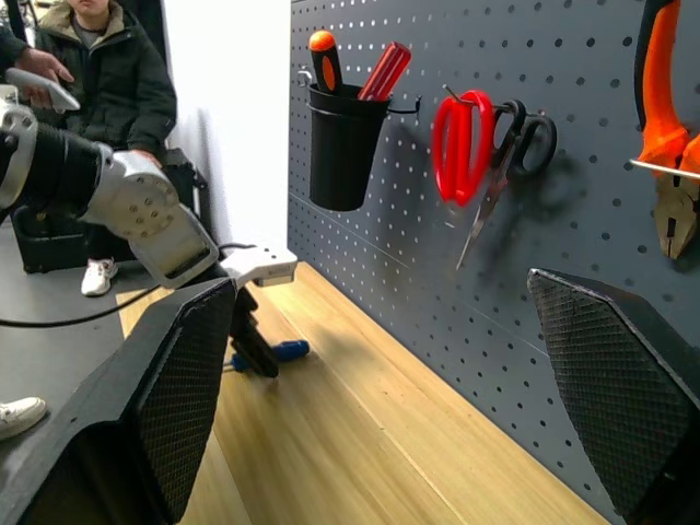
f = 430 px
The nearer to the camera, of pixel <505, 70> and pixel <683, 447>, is pixel <683, 447>.
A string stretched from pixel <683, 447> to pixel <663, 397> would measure 7 millimeters.
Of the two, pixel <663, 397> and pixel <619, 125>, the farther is pixel <619, 125>.
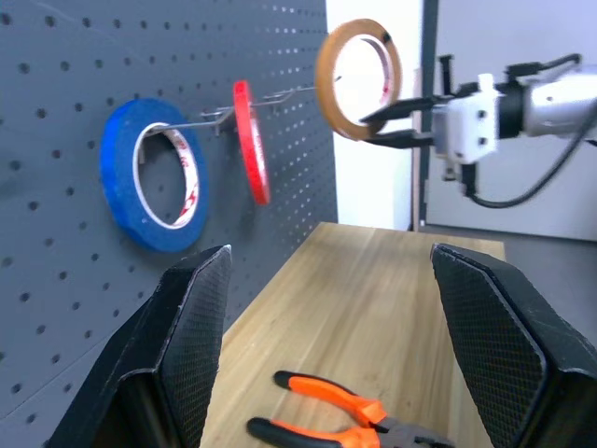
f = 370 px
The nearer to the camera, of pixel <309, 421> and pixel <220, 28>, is pixel <309, 421>.
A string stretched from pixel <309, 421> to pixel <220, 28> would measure 365 millimeters.
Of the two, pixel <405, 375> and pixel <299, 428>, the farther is pixel <405, 375>.
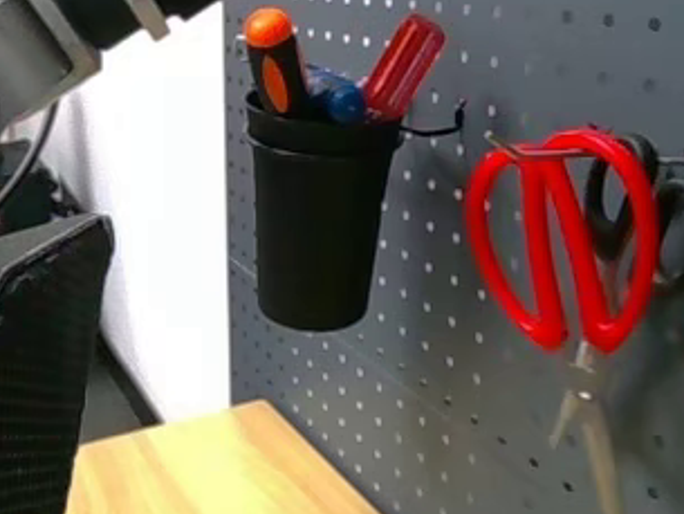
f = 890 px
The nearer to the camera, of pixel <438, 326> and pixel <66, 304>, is pixel <66, 304>.
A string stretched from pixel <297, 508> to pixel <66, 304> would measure 545 millimeters.
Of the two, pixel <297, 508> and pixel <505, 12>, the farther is pixel <297, 508>.
